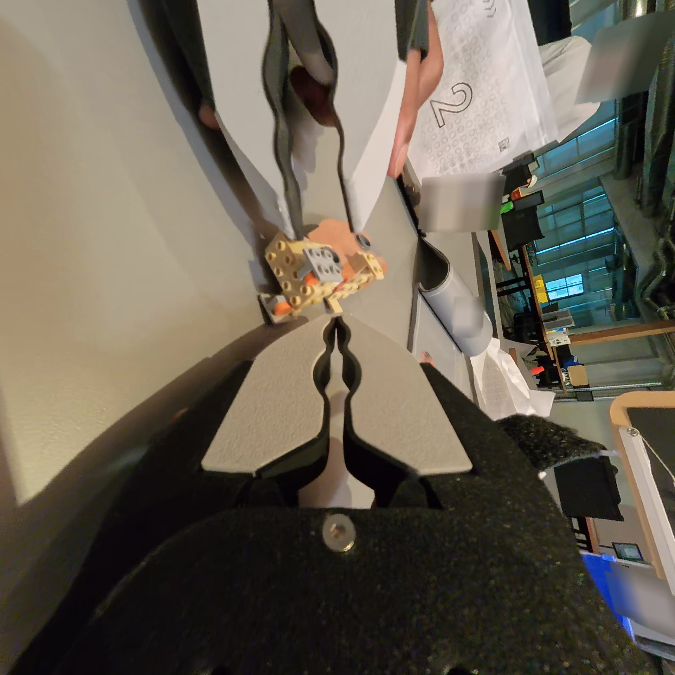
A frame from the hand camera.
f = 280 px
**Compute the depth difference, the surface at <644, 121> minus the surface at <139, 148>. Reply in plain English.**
Relative to the camera, the surface at <644, 121> is deeper than the surface at <139, 148> by 4732 millimetres.

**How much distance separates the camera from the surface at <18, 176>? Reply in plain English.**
Judging by eye, the surface at <18, 176> is 80 millimetres from the camera.

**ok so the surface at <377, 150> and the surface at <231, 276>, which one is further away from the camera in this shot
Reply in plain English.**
Between the surface at <377, 150> and the surface at <231, 276>, the one lying at greater depth is the surface at <231, 276>.

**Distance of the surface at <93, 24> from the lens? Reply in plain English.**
The camera sees the surface at <93, 24> at a depth of 103 millimetres.

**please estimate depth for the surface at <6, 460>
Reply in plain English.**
From the viewpoint of this photo, the surface at <6, 460> is 68 millimetres away.

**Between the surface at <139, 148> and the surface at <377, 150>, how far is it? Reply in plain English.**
Measured point to point, the surface at <377, 150> and the surface at <139, 148> are 90 millimetres apart.

